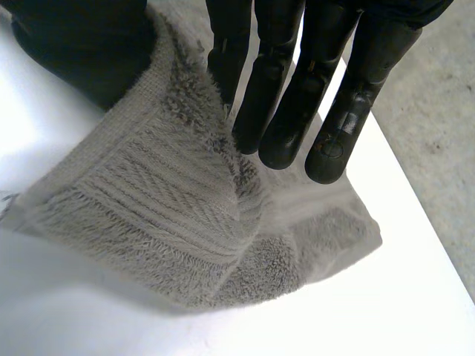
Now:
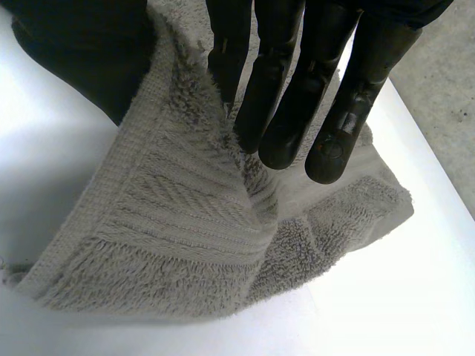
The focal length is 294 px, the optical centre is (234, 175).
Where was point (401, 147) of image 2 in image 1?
[377, 176]
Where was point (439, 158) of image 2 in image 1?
[413, 187]
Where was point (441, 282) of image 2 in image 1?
[408, 312]
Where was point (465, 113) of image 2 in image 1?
[438, 146]
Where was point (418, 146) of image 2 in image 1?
[394, 175]
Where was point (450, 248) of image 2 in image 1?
[419, 277]
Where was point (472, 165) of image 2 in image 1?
[443, 195]
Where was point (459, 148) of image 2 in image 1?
[432, 179]
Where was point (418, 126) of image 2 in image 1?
[395, 155]
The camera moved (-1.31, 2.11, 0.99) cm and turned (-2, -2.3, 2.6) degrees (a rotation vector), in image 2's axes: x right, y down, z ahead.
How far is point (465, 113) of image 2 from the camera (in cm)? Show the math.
In image 1: (438, 146)
Lens distortion: small
With the camera's turn undone = (438, 146) rotated by (2, 2.3, -2.6) degrees = (455, 125)
Shift in y = 125 − 113 = 12 px
Pixels from centre = 125 − 175 = -50 px
Depth = (focal length × move down − pixels from centre × move ahead) ÷ shift = (294 × 2.11 − (-50) × 0.99) ÷ 12 = (620.34 − (-49.5)) ÷ 12 = 669.84 ÷ 12 = 55.8 cm
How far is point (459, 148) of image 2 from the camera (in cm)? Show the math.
In image 1: (432, 179)
Lens distortion: small
With the camera's turn undone = (432, 179) rotated by (2, 2.3, -2.6) degrees = (450, 159)
Shift in y = 159 − 148 = 11 px
Pixels from centre = 159 − 175 = -16 px
Depth = (focal length × move down − pixels from centre × move ahead) ÷ shift = (294 × 2.11 − (-16) × 0.99) ÷ 11 = (620.34 − (-15.84)) ÷ 11 = 636.18 ÷ 11 = 57.8 cm
